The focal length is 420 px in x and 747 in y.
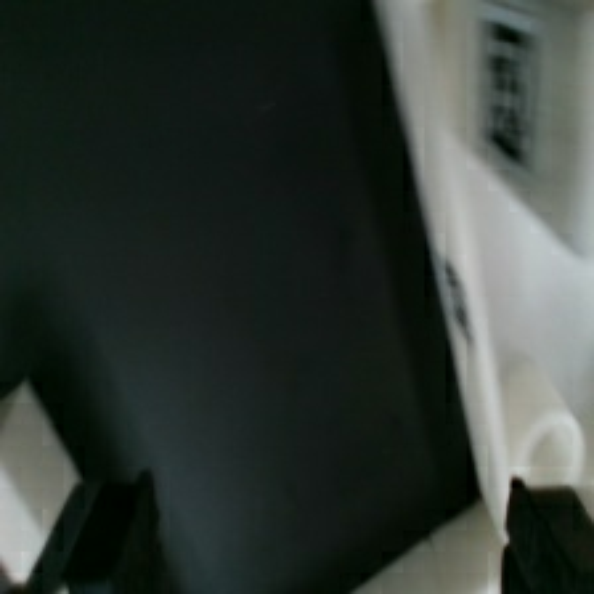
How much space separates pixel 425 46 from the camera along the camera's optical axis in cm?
16.0

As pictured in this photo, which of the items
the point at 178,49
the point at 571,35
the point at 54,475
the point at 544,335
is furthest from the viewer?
the point at 544,335

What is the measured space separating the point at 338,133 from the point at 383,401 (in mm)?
84

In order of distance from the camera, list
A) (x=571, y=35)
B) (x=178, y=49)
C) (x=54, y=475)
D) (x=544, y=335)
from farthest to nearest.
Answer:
(x=544, y=335), (x=54, y=475), (x=178, y=49), (x=571, y=35)

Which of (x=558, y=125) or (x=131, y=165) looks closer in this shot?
(x=558, y=125)

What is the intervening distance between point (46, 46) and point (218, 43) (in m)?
0.064

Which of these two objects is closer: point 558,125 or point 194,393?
point 558,125

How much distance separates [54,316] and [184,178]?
68 mm

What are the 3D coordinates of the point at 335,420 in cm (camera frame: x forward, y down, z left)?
(21.7, 3.7, -1.8)

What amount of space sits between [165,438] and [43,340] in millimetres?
59

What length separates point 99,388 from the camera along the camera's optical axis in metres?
0.196

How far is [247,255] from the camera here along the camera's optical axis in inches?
7.39

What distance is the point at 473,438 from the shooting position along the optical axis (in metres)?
0.222

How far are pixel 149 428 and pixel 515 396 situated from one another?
0.182 metres

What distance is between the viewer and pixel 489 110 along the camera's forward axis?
0.133m

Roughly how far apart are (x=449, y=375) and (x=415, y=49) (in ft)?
0.326

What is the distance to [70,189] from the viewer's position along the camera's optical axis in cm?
17.2

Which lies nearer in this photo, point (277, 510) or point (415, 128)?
point (415, 128)

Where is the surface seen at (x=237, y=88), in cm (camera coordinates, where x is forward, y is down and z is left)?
(16.9, -4.6, 2.6)

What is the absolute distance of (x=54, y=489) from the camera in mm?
188

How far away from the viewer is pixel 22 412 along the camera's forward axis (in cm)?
18.5

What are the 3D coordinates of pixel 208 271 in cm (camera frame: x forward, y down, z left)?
(18.8, -0.5, 4.2)

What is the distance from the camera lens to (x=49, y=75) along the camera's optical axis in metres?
0.160
